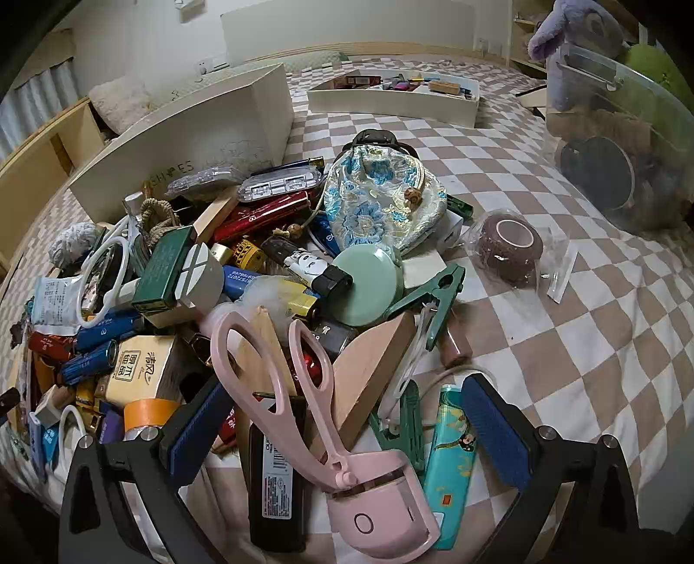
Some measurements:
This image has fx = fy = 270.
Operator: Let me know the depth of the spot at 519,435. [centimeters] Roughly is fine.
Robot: Estimated at 6 cm.
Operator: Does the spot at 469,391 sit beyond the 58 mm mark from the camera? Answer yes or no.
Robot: yes
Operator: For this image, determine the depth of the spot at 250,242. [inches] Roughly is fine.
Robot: Roughly 7 in from the viewpoint.
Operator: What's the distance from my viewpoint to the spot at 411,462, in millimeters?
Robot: 96 mm from the camera.
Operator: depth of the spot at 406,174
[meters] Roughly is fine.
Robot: 0.18 m.
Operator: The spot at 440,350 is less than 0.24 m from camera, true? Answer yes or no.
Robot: yes
